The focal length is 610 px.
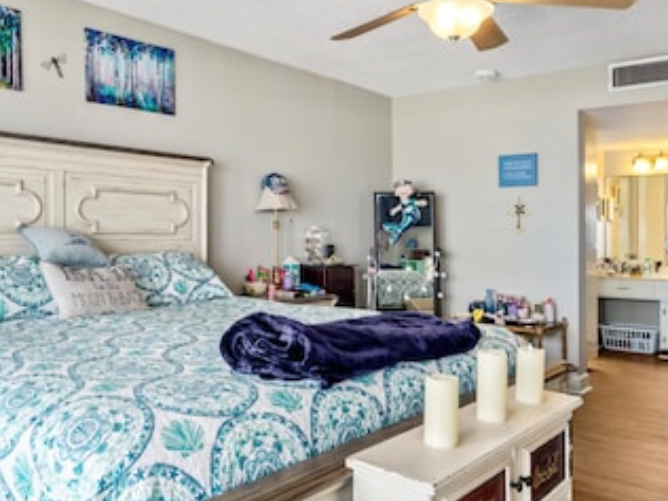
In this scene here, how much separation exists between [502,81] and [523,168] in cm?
74

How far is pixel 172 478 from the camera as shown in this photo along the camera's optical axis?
1.14m

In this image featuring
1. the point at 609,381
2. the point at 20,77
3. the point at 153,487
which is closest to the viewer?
the point at 153,487

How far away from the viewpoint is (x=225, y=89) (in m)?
4.11

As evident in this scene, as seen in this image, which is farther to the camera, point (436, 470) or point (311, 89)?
point (311, 89)

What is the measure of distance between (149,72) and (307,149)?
1.51m

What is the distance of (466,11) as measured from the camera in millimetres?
2182

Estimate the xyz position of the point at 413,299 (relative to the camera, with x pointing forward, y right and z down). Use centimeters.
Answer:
(514, 63, 39)

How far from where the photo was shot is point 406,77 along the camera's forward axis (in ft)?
16.3

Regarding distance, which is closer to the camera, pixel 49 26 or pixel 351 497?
pixel 351 497

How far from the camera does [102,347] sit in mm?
1928

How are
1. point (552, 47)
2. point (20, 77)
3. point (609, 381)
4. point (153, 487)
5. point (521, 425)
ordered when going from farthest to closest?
1. point (609, 381)
2. point (552, 47)
3. point (20, 77)
4. point (521, 425)
5. point (153, 487)

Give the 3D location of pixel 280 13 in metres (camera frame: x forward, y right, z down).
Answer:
(3.41, -0.32, -1.36)

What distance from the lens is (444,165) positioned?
216 inches

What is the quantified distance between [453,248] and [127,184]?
3043 mm

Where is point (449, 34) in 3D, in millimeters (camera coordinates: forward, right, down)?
(2278, 423, -809)

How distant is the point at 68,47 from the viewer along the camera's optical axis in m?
3.22

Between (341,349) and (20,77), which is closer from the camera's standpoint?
(341,349)

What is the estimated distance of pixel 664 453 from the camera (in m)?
3.62

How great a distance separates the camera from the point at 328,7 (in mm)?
3333

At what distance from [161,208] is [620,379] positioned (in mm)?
3955

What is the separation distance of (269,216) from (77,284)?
6.51 ft

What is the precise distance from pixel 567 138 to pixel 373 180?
5.29ft
